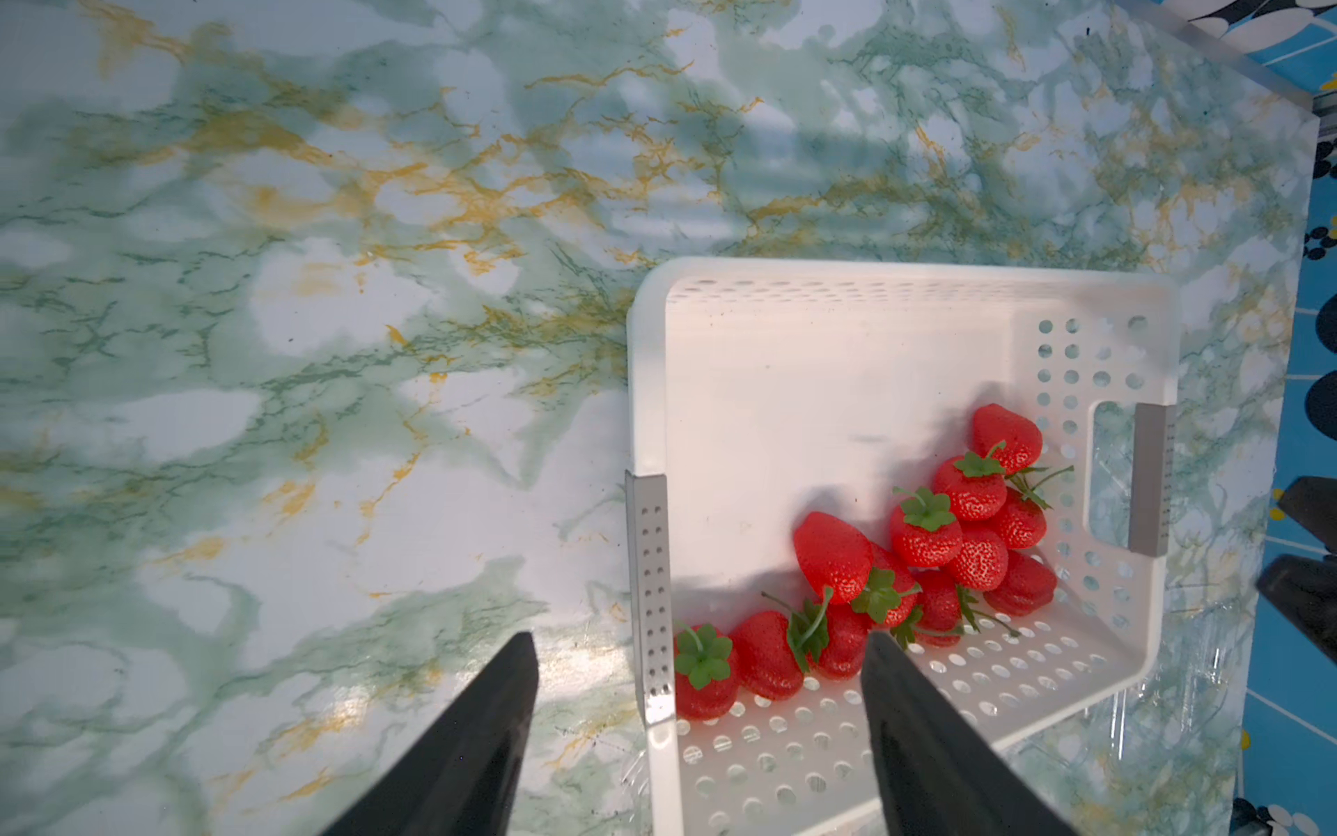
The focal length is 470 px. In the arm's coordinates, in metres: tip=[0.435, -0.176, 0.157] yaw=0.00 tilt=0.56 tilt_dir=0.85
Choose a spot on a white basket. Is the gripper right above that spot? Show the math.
White basket: at (815, 375)
Going straight down, the gripper lands at: (576, 492)
Offset right in the picture ≈ 0.134 m
Offset up in the picture ≈ 0.051 m
Picture right, in the arm's axes = (cos(yaw), sin(yaw)) = (cos(0.00), sin(0.00)) = (1.000, 0.000)
Picture up, in the arm's axes = (-sin(yaw), cos(yaw)) = (0.000, 1.000)
Move = offset right × picture right + offset up × picture up = 0.134 × (1.000, 0.000) + 0.051 × (0.000, 1.000) = (0.134, 0.051) m
New position = tip + move = (0.435, -0.176) + (0.134, 0.051) = (0.569, -0.125) m
Length of the move = √(0.134² + 0.051²) = 0.143 m
Lined up (within 0.02 m)? 0.143 ≥ 0.02, so no
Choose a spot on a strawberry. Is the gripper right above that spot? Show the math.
Strawberry: at (833, 550)
Going straight down, the gripper lands at: (576, 492)
Offset right in the picture ≈ 0.131 m
Offset up in the picture ≈ -0.036 m
Picture right, in the arm's axes = (cos(yaw), sin(yaw)) = (cos(0.00), sin(0.00)) = (1.000, 0.000)
Picture up, in the arm's axes = (-sin(yaw), cos(yaw)) = (0.000, 1.000)
Move = offset right × picture right + offset up × picture up = 0.131 × (1.000, 0.000) + (-0.036) × (0.000, 1.000) = (0.131, -0.036) m
New position = tip + move = (0.435, -0.176) + (0.131, -0.036) = (0.566, -0.212) m
Length of the move = √(0.131² + (-0.036)²) = 0.136 m
Lined up (within 0.02 m)? 0.136 ≥ 0.02, so no
